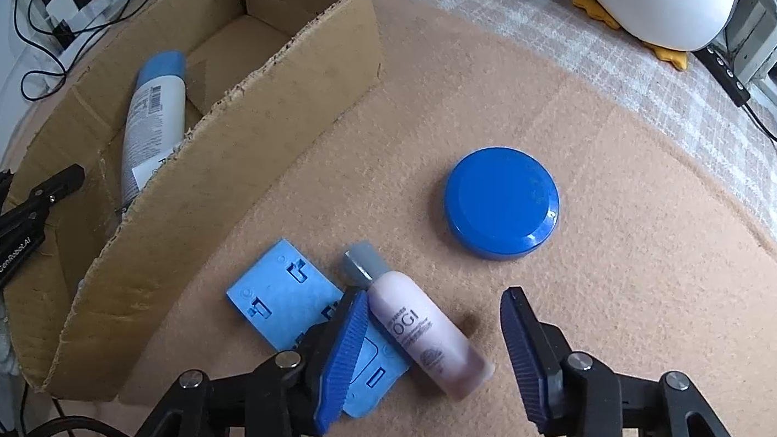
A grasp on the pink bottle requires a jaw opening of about 2.0 cm.
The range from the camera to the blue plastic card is 12.7 cm.
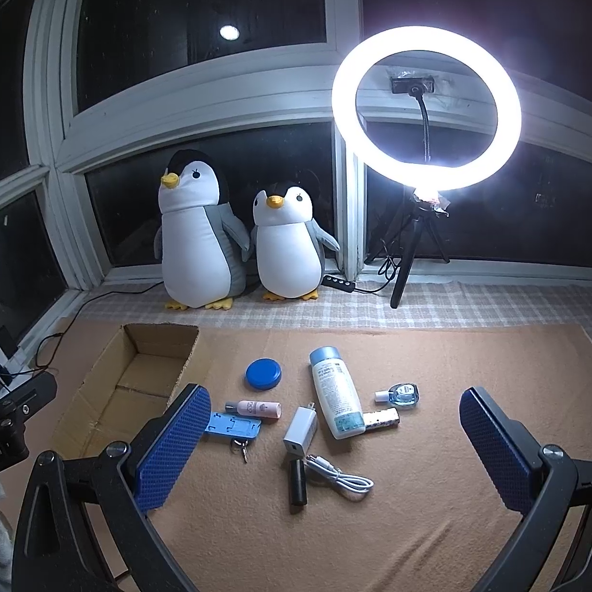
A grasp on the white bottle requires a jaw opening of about 4.7 cm.
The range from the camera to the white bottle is 34.6 cm.
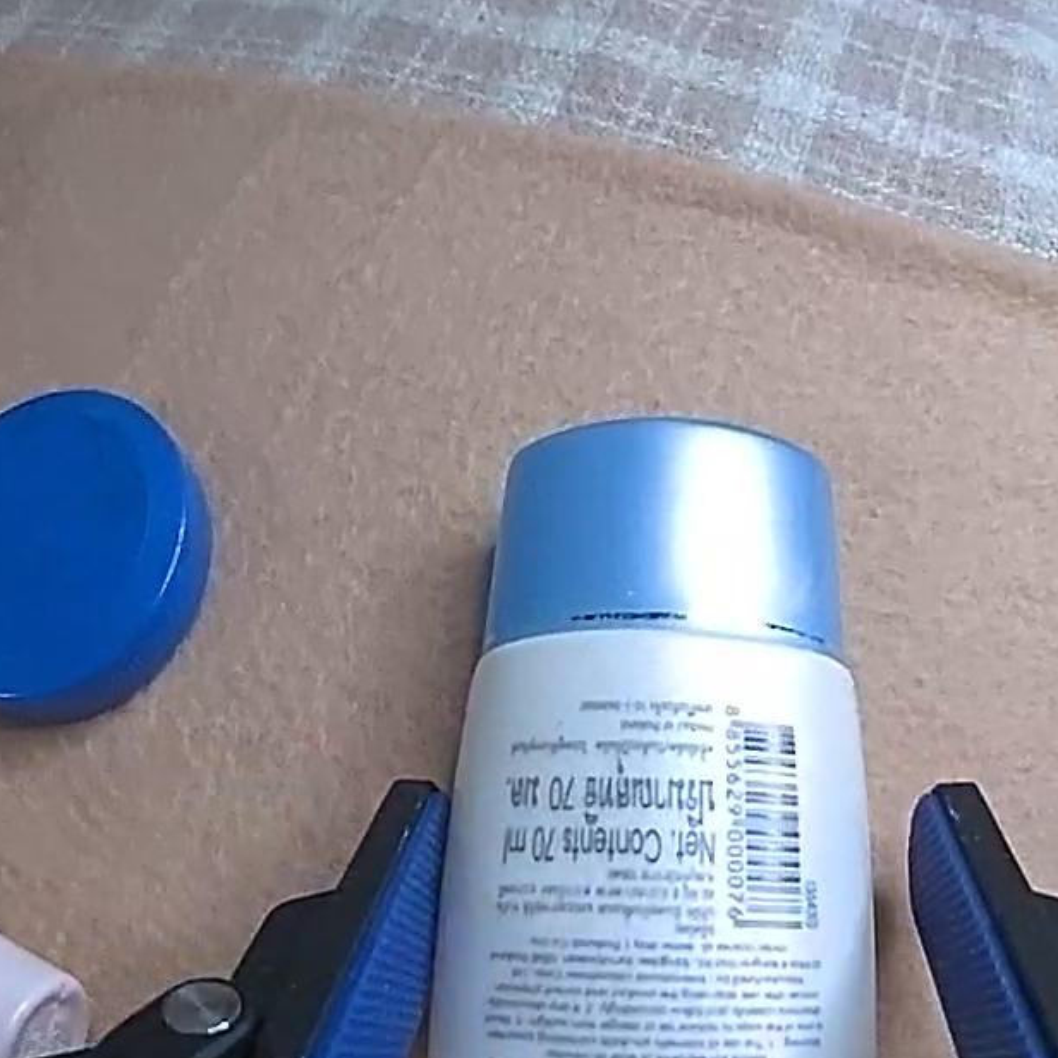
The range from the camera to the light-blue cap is 11.8 cm.
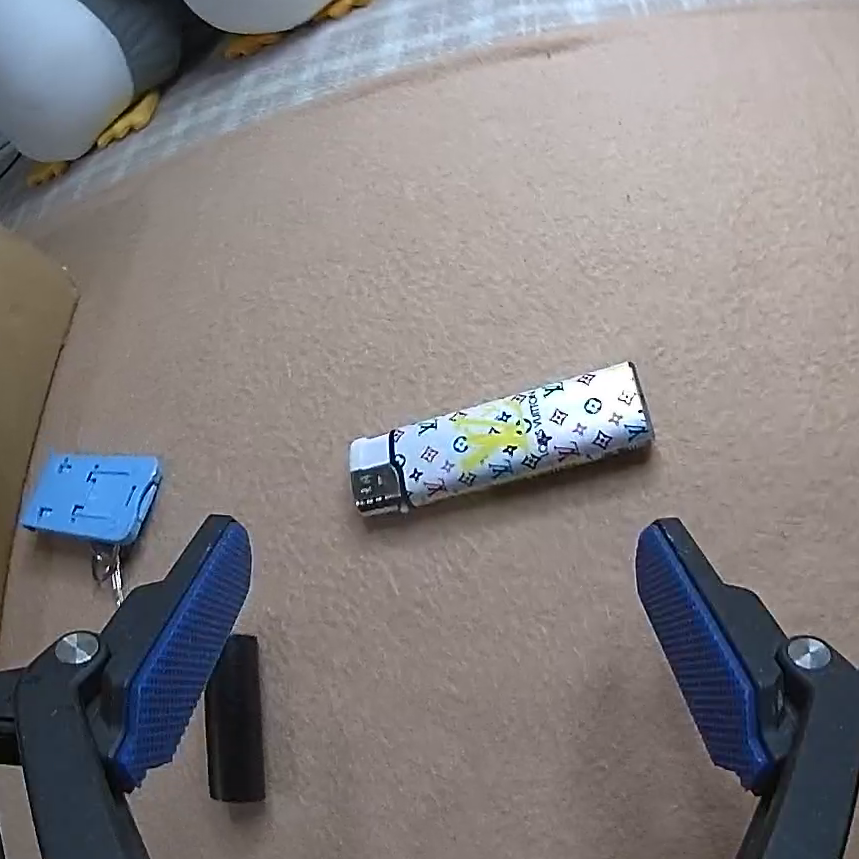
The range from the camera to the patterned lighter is 15.5 cm.
